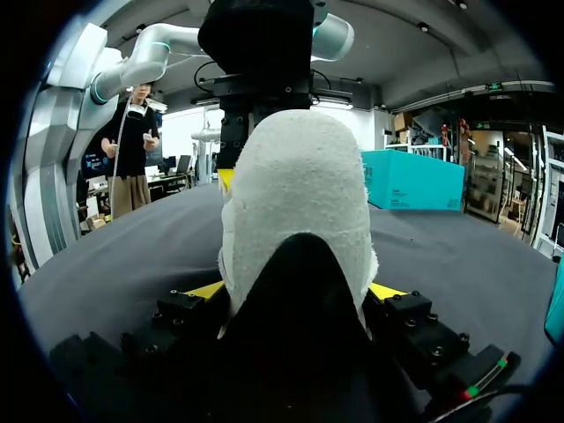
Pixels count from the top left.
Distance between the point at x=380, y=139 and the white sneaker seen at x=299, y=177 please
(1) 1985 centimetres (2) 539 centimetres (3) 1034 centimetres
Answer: 2
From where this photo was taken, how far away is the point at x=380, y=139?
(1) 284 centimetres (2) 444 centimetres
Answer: 2
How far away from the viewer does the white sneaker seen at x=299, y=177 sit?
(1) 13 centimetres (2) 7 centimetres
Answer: 2
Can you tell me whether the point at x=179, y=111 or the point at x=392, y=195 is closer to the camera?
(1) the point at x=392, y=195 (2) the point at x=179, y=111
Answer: 1
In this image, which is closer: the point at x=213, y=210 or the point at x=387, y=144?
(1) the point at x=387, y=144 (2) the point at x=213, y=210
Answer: 2
